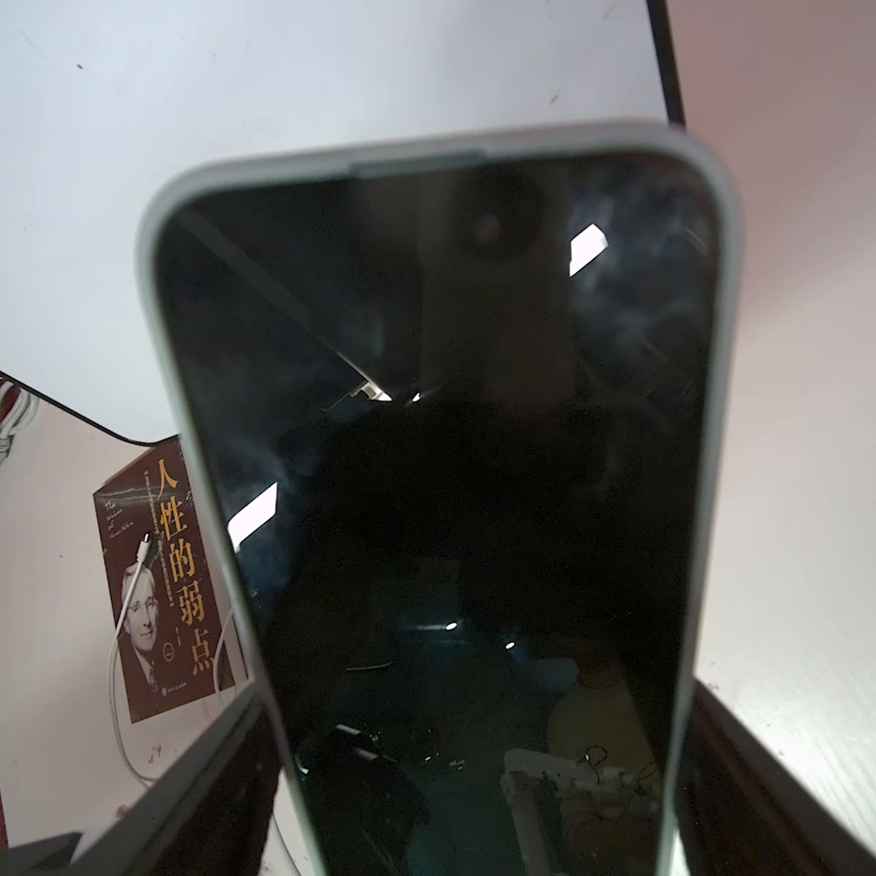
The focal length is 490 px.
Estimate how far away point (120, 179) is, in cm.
20.8
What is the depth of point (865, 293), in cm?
23.6
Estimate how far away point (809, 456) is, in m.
0.242
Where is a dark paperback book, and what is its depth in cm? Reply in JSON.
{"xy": [171, 628], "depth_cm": 42.9}
